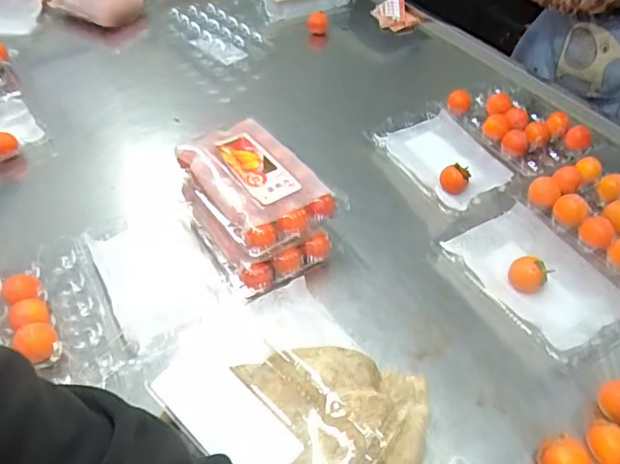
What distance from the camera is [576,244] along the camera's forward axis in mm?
698

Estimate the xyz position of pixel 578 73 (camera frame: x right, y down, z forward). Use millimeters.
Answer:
(477, -283, 910)

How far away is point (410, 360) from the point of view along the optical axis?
1.979 feet

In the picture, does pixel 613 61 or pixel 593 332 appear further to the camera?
pixel 613 61

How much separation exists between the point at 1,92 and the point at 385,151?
0.716m

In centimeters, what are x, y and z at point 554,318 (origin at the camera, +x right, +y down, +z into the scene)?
(30.3, 10.7, 63.8)

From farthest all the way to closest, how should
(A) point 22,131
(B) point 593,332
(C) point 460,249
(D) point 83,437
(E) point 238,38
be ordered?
1. (E) point 238,38
2. (A) point 22,131
3. (C) point 460,249
4. (B) point 593,332
5. (D) point 83,437

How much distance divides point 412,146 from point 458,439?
47.6 centimetres

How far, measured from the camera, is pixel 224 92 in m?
1.064

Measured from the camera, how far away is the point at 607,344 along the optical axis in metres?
0.601

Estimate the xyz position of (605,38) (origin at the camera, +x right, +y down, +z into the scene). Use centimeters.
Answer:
(49.9, -32.7, 86.3)

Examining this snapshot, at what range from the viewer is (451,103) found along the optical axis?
35.12 inches

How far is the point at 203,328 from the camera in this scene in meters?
0.632

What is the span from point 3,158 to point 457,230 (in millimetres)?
734

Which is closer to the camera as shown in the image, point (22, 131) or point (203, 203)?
point (203, 203)

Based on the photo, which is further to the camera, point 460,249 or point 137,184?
point 137,184

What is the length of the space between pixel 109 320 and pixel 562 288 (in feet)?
1.889

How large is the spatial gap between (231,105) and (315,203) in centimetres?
52.3

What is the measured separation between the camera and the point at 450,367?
1.950ft

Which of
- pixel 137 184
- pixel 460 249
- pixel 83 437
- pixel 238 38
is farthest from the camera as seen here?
pixel 238 38

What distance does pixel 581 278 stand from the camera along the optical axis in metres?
0.662

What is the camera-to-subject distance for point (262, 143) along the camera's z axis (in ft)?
2.352

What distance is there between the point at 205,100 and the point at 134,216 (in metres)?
0.421
